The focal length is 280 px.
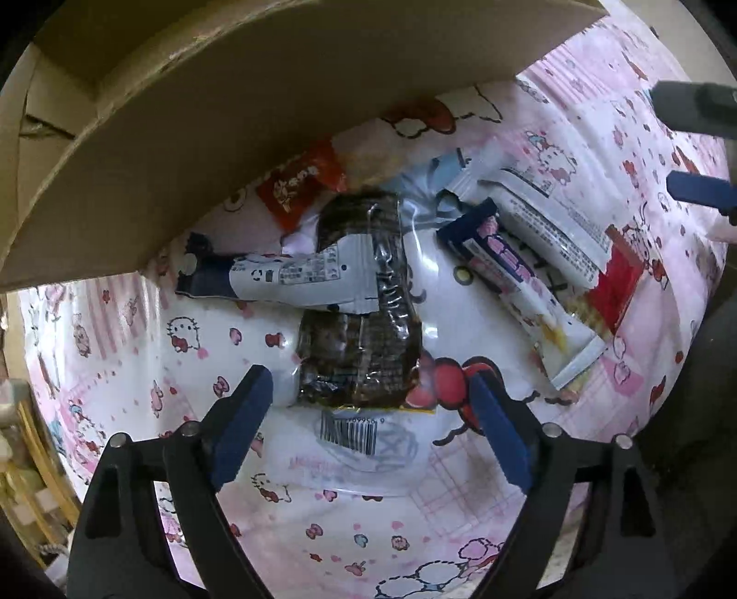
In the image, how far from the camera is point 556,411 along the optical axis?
0.11 m

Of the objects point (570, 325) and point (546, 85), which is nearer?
point (570, 325)

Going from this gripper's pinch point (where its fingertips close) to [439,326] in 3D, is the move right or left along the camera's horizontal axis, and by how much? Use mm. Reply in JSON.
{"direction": "right", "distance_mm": 29}

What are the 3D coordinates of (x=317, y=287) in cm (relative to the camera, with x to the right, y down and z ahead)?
(-1.8, -0.3, 9.7)

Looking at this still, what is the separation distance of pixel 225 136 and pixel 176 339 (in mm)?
95

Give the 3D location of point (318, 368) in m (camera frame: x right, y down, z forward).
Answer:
(-0.020, 0.027, 0.103)

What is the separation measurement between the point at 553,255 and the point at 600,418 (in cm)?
9.5

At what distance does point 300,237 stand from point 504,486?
0.497 feet

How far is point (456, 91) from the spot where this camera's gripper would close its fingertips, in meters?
0.16

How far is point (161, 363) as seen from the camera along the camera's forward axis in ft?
0.36

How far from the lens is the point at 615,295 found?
9.3 centimetres

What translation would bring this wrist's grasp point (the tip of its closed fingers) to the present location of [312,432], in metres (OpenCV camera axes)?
(-0.024, 0.023, -0.022)

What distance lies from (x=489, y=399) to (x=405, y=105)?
0.473ft

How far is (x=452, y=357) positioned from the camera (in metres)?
0.11

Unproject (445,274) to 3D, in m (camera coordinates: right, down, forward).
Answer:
(0.032, -0.009, 0.119)

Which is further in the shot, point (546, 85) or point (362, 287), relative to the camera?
point (546, 85)

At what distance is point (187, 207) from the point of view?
9.8 centimetres

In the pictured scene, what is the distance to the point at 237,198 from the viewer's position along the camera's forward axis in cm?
11.9

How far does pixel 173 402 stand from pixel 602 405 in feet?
0.72

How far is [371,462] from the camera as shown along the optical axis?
10.5cm

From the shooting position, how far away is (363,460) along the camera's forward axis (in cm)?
10.4

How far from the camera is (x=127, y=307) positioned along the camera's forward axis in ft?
0.37

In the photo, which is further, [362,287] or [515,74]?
[515,74]

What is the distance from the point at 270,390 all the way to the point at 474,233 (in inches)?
4.09

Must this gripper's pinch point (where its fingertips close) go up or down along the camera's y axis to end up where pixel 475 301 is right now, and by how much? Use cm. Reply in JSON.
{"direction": "up", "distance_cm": 3.2}
